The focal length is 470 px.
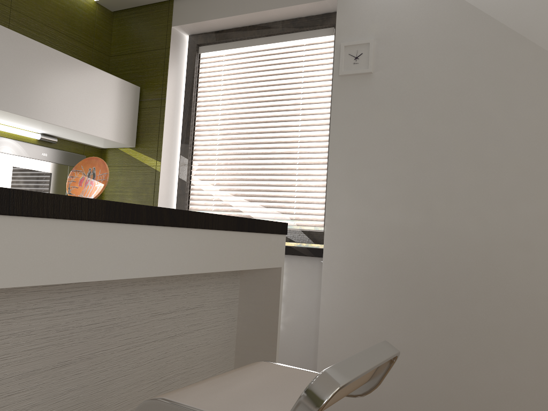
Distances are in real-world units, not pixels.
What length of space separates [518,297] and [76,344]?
1.84m

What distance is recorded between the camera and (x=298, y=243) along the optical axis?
12925mm

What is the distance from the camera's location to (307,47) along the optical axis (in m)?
13.3

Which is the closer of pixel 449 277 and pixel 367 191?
pixel 449 277

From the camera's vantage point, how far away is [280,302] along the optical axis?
207 cm

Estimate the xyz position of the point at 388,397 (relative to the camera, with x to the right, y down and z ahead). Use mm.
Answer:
(568, 952, 2348)

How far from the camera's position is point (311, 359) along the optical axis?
8.72 ft

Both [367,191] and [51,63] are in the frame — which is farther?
[51,63]

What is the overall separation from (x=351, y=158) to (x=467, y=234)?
0.70 metres

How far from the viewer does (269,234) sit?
1959 millimetres

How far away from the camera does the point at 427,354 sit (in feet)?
7.50

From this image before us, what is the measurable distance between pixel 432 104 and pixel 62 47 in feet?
7.89

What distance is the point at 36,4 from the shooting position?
298 cm

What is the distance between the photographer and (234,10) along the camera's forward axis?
3089 mm

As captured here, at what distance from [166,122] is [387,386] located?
218 centimetres

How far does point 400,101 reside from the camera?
8.03 feet

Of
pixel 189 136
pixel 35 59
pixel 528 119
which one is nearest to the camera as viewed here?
pixel 528 119

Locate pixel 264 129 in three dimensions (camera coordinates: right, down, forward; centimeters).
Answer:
(-26, -201, 1262)

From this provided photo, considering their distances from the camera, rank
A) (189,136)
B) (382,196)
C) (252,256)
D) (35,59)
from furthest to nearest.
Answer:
(189,136) > (35,59) > (382,196) > (252,256)

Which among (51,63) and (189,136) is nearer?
(51,63)

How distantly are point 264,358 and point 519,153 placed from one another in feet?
4.88

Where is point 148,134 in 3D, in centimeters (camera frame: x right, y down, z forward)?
(-88, -50, 331)

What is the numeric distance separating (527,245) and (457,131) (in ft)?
2.03
